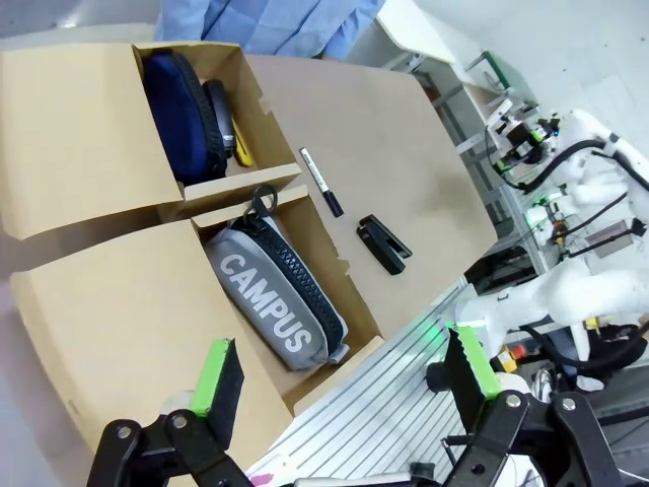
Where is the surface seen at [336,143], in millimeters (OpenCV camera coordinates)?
(23, -209, 711)

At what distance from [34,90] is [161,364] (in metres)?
0.316

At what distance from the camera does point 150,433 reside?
90 mm

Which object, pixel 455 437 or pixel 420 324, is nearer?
pixel 455 437

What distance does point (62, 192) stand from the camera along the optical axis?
27.8cm

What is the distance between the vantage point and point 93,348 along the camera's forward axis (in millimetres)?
250

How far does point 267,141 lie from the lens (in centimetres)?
53.5

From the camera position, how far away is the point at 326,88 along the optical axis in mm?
760

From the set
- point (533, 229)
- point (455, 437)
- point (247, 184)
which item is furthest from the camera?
point (533, 229)

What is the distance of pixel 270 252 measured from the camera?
0.416 m

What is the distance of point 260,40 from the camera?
0.708 metres

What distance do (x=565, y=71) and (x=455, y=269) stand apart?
2694 mm

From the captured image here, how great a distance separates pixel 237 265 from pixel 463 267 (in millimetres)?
634

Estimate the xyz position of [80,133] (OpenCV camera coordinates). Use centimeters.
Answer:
(-25.2, -11.9, 30.8)

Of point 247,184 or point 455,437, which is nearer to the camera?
point 247,184

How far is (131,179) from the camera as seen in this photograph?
1.106 feet

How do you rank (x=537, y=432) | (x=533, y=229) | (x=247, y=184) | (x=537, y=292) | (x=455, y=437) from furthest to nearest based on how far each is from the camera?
(x=533, y=229) → (x=537, y=292) → (x=455, y=437) → (x=247, y=184) → (x=537, y=432)

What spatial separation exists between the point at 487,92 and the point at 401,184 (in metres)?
1.596

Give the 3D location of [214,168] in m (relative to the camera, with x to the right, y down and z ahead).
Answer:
(-0.136, -0.099, 0.436)

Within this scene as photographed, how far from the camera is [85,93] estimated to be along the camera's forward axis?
0.323 m

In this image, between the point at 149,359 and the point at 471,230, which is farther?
the point at 471,230

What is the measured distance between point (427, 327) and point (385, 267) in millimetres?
337

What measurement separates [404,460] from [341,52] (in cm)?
100.7
